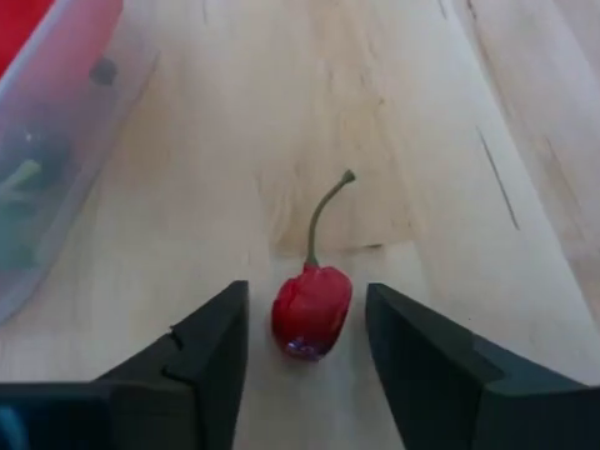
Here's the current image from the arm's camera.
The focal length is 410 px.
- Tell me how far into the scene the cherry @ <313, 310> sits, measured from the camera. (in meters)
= 0.096
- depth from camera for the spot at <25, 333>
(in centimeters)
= 9.8
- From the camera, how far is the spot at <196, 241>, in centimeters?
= 11.4
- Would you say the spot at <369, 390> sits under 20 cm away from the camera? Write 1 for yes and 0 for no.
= 1
